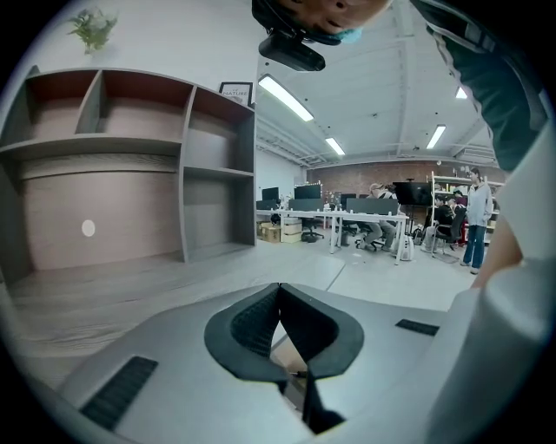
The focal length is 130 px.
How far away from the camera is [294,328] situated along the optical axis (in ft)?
0.266

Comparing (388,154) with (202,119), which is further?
(388,154)

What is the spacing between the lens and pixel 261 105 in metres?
2.069

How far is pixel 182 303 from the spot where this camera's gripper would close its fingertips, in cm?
19.5

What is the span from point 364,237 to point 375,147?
10.556 feet

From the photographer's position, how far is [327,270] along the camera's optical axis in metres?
0.308

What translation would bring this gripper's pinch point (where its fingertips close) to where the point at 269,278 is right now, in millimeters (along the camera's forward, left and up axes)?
(163, 24, -74)

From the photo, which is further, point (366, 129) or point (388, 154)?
point (388, 154)

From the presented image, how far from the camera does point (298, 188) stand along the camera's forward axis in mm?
2767

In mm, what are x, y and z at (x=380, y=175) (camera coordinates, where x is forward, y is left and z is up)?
(3862, -3673, 1623)

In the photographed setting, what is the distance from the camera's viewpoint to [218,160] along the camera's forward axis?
49.1cm

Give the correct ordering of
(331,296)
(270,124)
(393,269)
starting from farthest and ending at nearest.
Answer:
(270,124) → (393,269) → (331,296)

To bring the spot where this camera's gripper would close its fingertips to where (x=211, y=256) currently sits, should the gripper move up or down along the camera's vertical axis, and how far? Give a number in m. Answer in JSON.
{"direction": "down", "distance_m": 0.059}

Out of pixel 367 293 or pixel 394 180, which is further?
pixel 394 180

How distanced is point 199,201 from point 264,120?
2.844m

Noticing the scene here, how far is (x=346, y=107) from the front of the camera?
1983mm

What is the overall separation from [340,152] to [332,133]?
673 mm

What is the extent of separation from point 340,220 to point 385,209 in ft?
3.317

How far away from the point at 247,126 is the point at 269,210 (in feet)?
9.165

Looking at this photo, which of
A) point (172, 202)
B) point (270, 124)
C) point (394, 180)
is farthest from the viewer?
point (394, 180)

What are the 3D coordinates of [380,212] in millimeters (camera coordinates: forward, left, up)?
(1762, -1638, 139)

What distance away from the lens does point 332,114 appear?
2309 mm

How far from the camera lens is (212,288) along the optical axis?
225 mm

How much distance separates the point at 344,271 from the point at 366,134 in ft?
11.907

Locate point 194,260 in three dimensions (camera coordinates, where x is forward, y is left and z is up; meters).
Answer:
(0.339, 0.243, -0.117)

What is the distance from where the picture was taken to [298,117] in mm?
2460

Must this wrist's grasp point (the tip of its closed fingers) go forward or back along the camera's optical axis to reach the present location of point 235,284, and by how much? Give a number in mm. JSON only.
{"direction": "forward", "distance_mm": 134}
